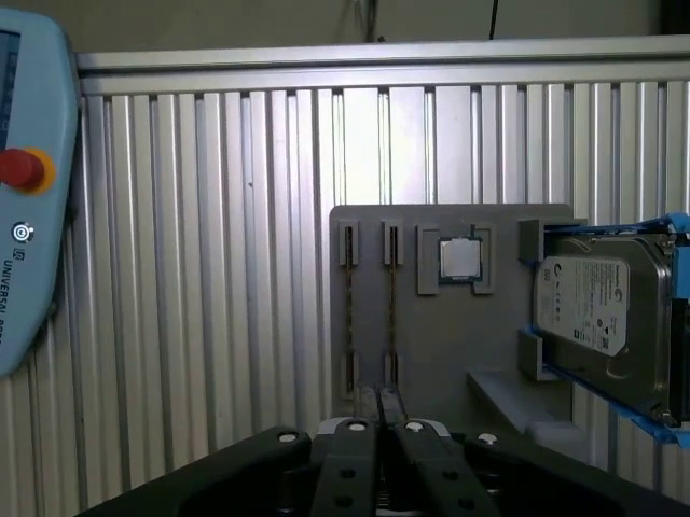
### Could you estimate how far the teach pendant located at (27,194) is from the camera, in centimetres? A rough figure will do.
roughly 33 cm

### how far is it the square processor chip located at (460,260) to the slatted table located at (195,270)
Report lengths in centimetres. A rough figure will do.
roughly 23 cm

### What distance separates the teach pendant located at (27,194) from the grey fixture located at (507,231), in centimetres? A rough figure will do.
roughly 39 cm

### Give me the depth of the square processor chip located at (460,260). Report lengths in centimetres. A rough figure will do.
roughly 35 cm

